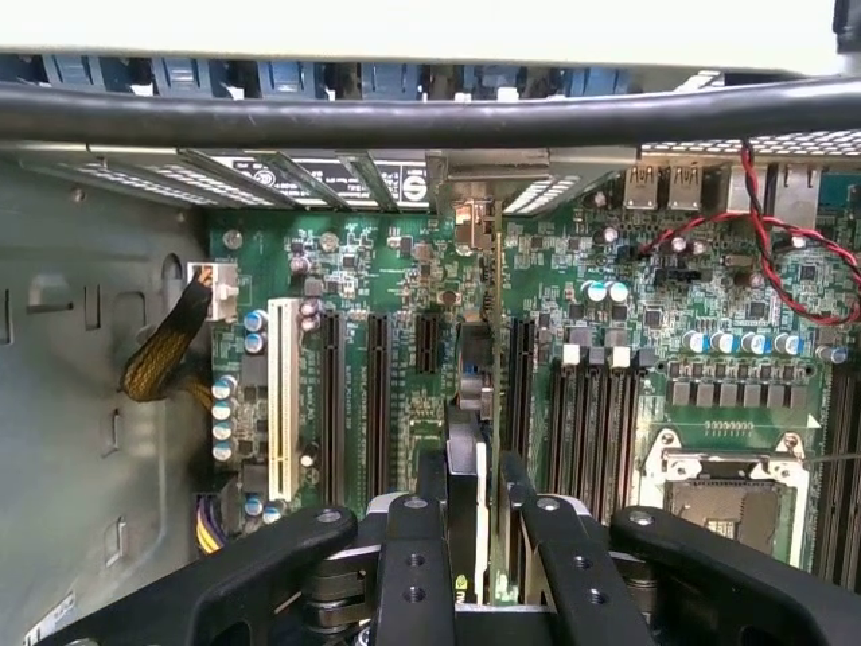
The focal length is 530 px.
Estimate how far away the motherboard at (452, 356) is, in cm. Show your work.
True size ≈ 27.3 cm
Edge pixels: (213, 343), (831, 379)
Size in the image = √((831 − 213)² + (379 − 343)²) = 619 px
Depth = focal length × true size / size in the image = 530 × 27.3 / 619 = 23.4 cm
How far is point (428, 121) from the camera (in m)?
0.082
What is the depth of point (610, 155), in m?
0.116
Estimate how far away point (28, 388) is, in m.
0.139
